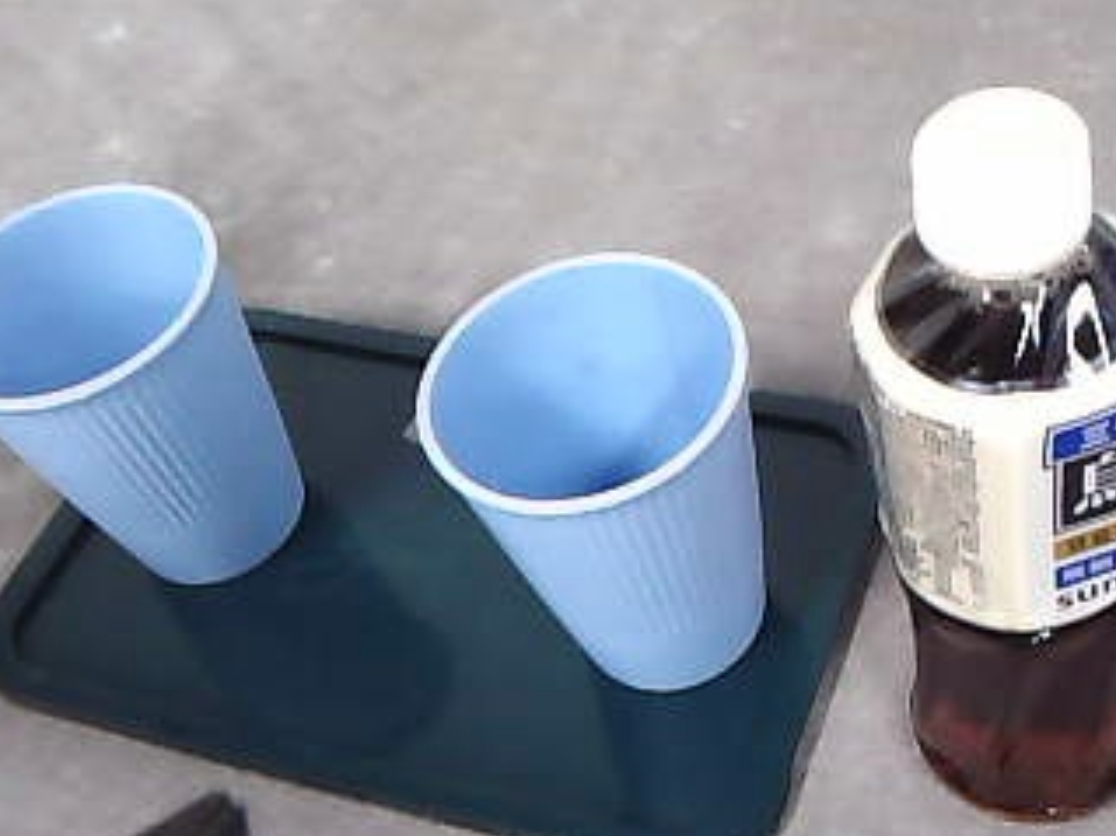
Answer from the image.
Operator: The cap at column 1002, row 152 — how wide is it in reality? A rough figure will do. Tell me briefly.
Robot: Best guess: 0.03 m.
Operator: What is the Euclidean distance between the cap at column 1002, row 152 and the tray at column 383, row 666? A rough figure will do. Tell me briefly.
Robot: Estimated: 0.28 m.
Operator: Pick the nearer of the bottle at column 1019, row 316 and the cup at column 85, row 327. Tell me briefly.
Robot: Should be the bottle.
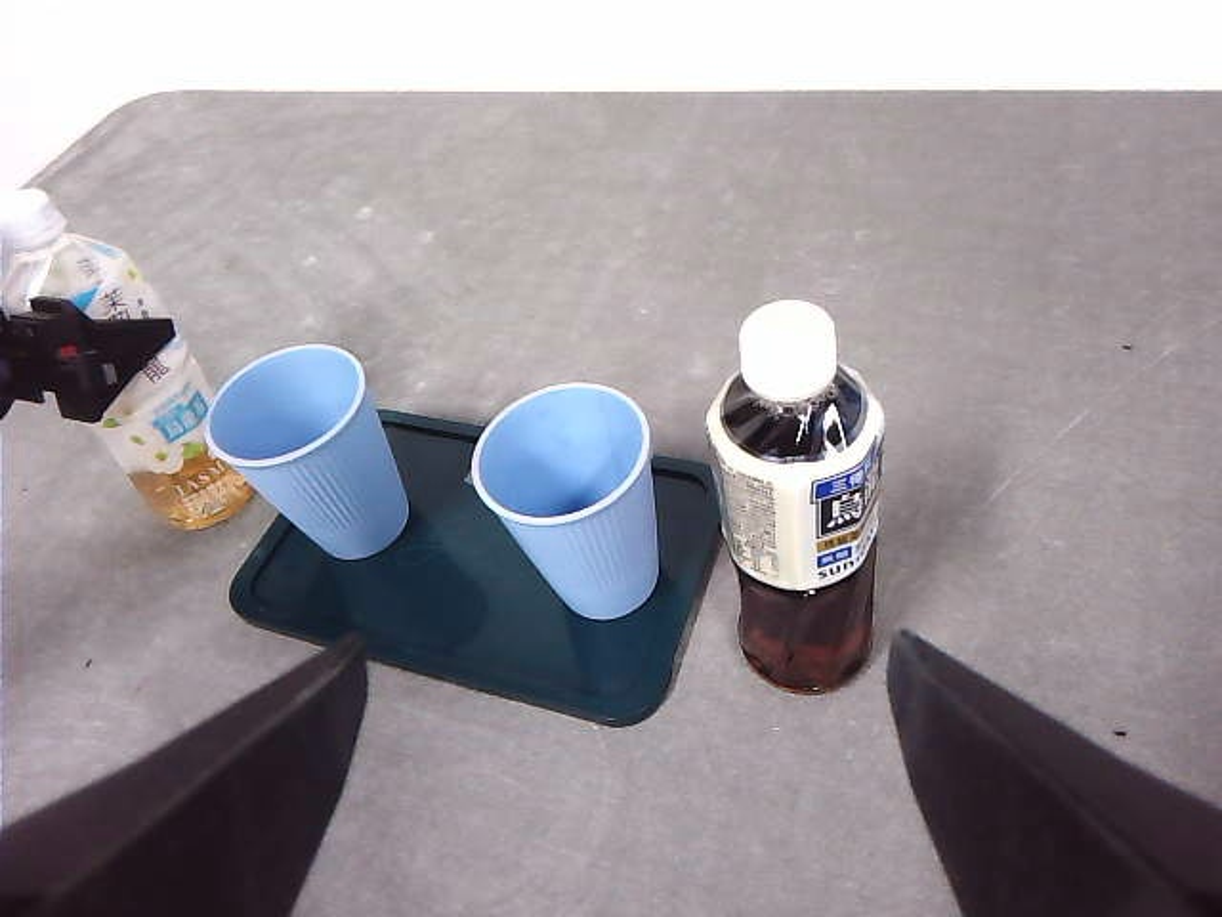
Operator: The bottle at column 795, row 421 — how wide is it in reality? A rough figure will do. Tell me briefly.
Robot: Best guess: 0.06 m.
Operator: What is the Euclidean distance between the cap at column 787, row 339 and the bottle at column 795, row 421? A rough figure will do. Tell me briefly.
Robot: Estimated: 0.03 m.
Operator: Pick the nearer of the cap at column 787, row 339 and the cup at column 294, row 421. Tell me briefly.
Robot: Should be the cap.
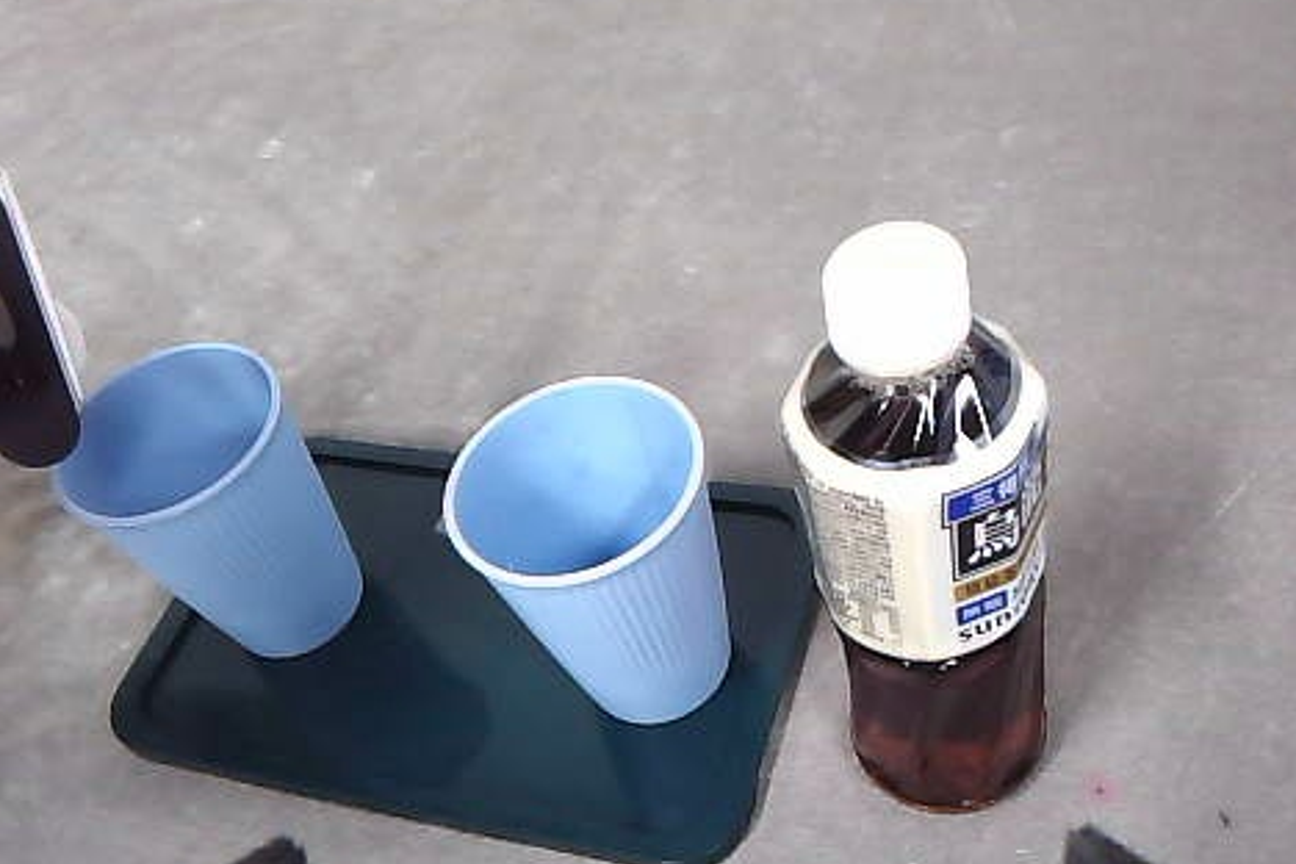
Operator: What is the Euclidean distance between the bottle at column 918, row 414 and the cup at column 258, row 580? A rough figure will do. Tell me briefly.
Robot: Estimated: 0.27 m.
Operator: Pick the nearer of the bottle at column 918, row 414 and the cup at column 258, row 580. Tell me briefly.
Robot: Should be the bottle.
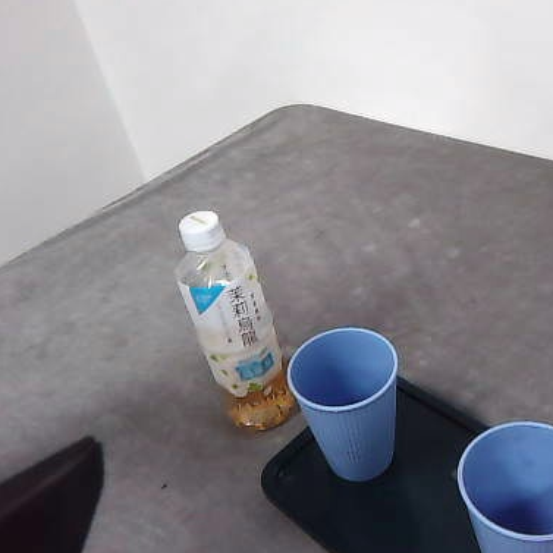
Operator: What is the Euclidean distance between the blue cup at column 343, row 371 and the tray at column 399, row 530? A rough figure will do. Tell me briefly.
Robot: Estimated: 0.13 m.
